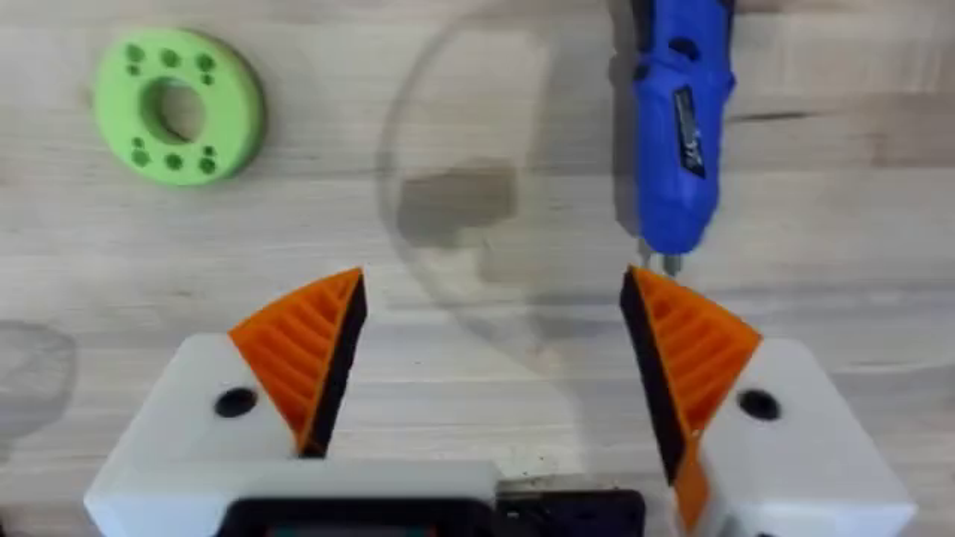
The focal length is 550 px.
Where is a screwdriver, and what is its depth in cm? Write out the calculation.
Location: (684, 81)
Endpoints: (635, 138), (720, 136)
Size in pixels = sqrt((720 - 635)**2 + (138 - 136)**2) = 85 px
Actual size ~ 4.5 cm
Distance = focal length * actual size / size in pixels = 550 * 4.5 / 85 = 29.1 cm
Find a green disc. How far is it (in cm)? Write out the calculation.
Location: (164, 58)
Endpoints: (94, 106), (261, 106)
Size in pixels = 261 - 94 = 167 px
Actual size ~ 9.2 cm
Distance = focal length * actual size / size in pixels = 550 * 9.2 / 167 = 30.3 cm
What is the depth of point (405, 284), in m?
0.361
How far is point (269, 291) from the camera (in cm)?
36.3
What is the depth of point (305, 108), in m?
0.327
